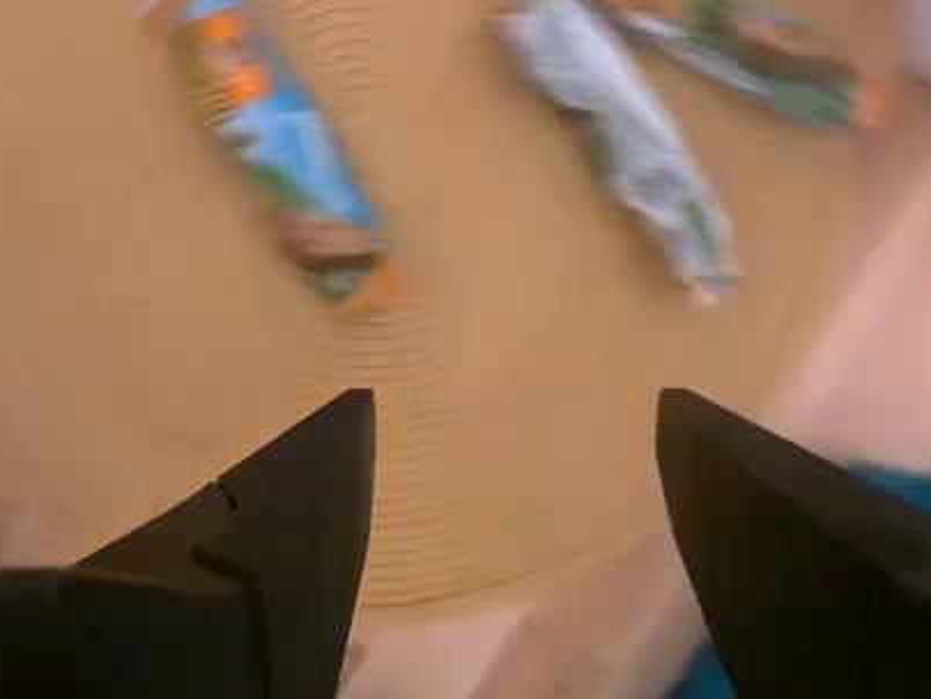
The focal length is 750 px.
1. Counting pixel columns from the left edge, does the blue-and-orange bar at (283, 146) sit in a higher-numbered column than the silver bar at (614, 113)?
no
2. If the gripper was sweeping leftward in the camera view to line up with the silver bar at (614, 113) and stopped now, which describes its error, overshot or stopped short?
overshot
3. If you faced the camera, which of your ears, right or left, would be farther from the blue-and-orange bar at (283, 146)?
left
